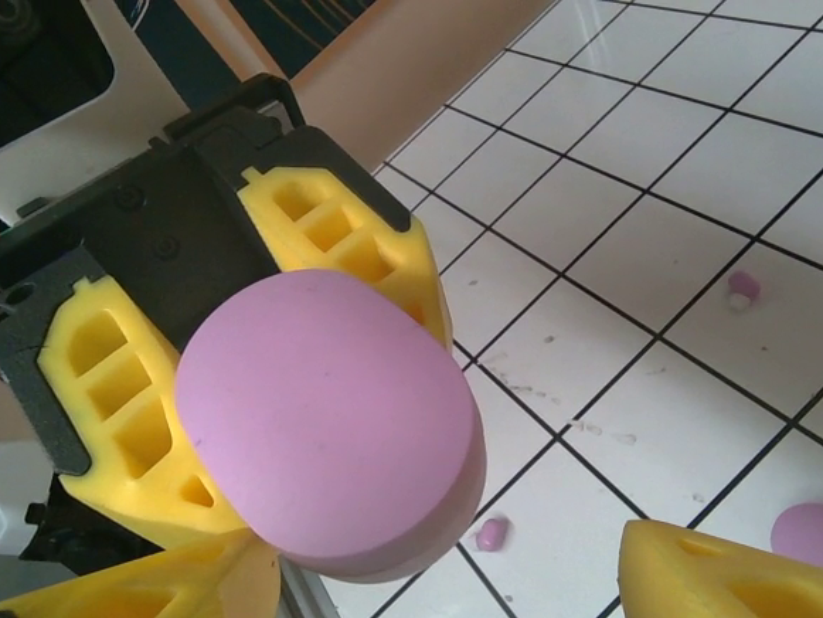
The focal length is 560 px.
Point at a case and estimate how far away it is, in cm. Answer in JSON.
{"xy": [326, 427], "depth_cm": 8.1}
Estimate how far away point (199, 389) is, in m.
0.092
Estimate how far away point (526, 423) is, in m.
0.405
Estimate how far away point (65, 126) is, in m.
0.125
